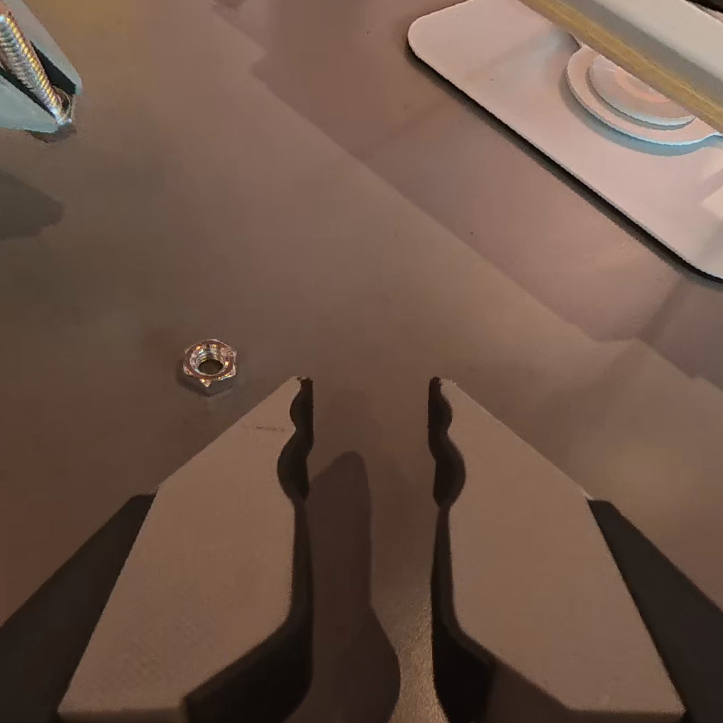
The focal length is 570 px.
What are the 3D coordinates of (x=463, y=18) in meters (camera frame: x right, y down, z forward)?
(0.059, -0.188, 0.352)

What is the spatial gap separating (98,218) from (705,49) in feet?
0.690

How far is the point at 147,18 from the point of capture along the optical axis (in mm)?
313

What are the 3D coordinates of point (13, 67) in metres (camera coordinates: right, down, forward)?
(-0.097, -0.080, 0.175)

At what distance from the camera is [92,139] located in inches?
10.08

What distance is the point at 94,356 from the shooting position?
0.195 metres

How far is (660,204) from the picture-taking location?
27.9 cm

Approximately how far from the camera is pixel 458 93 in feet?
1.036

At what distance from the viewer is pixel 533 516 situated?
88 mm

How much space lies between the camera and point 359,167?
270 millimetres

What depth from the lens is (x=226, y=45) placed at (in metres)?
0.310

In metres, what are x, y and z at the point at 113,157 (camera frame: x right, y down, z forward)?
(-0.102, -0.080, 0.252)

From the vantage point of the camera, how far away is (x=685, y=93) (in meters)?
0.201
